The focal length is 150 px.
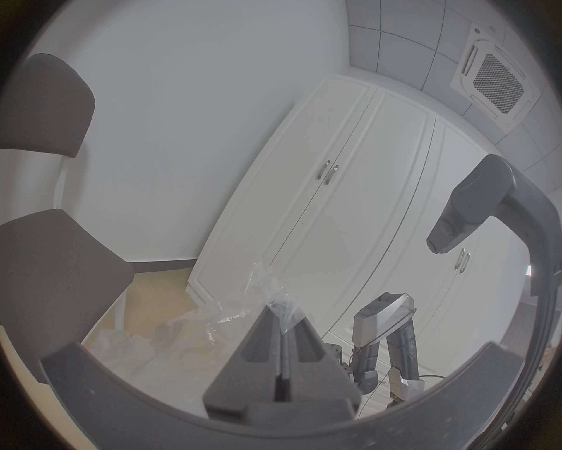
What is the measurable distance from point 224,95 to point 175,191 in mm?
562

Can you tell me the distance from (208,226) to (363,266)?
102.7 cm

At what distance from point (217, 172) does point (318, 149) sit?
610 mm

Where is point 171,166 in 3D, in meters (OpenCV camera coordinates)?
(-0.530, -0.288, 0.614)

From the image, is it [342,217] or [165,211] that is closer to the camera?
[342,217]

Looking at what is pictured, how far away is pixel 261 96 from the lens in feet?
2.494

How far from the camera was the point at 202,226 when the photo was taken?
3.336ft

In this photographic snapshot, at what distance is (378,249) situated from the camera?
562 mm

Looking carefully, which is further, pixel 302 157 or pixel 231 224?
pixel 231 224

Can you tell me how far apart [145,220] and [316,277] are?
35.21 inches

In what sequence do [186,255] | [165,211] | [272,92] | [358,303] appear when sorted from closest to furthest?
[358,303] < [165,211] < [272,92] < [186,255]

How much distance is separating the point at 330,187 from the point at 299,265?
1.252 feet

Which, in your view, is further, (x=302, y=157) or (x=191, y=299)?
(x=191, y=299)

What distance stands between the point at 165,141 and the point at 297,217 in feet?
2.301

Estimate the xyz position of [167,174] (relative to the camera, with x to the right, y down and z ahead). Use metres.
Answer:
(-0.553, -0.251, 0.614)

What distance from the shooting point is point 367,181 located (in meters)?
0.608

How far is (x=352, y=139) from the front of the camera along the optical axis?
2.117ft

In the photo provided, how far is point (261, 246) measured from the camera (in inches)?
28.63

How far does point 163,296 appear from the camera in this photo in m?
0.708

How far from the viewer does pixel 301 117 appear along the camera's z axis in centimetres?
75.0

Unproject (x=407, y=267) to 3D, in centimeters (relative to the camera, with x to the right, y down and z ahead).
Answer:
(53.3, 17.8, 50.7)

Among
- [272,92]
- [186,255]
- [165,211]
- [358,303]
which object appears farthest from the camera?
[186,255]

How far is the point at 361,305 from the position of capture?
1.807ft
